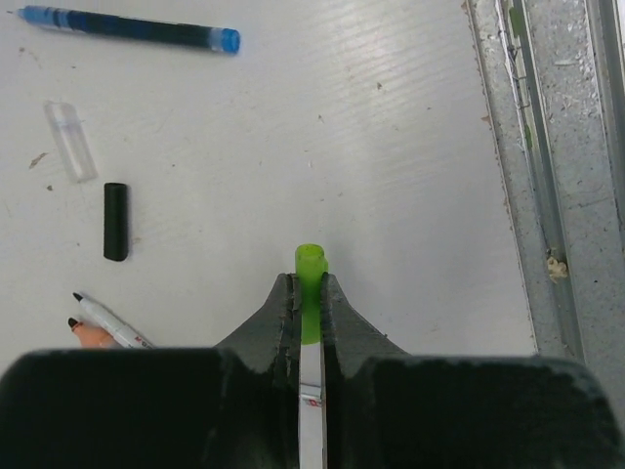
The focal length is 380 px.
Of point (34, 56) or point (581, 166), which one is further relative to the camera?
point (34, 56)

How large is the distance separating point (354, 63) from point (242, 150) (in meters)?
0.065

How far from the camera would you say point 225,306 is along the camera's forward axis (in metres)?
0.210

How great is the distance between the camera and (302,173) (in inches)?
7.17

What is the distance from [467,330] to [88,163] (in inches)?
8.49

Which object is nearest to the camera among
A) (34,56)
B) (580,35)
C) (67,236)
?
(580,35)

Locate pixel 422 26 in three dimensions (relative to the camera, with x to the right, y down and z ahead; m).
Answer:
(0.045, -0.087, 0.156)

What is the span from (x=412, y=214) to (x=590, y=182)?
7.3 cm

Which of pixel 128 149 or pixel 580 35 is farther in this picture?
pixel 128 149

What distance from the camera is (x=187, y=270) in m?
0.210

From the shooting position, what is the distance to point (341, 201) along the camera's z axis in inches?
7.13

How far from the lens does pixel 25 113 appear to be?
0.208 metres

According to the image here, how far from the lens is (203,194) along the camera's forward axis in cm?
19.6

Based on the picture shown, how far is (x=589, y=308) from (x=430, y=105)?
0.374ft

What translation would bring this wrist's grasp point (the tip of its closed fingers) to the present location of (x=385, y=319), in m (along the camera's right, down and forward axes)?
(0.036, 0.023, 0.042)

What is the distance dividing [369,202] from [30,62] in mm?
192

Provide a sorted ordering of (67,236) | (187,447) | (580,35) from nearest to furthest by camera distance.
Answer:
(187,447), (580,35), (67,236)

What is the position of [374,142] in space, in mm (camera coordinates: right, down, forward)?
(28, -43, 171)

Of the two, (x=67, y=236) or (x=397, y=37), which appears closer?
(x=397, y=37)

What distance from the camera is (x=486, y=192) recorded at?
0.166 metres

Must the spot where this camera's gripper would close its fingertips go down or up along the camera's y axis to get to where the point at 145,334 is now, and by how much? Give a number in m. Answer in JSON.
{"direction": "down", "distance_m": 0.039}

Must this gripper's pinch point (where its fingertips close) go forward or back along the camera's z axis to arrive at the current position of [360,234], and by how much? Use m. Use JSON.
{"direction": "forward", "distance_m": 0.034}

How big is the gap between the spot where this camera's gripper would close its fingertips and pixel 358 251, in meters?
0.044

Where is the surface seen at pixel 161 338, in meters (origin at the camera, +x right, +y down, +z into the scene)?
(-0.089, 0.059, 0.225)

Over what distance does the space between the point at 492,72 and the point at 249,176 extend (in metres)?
0.116

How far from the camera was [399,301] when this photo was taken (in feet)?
0.613

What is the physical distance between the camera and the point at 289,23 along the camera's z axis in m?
0.167
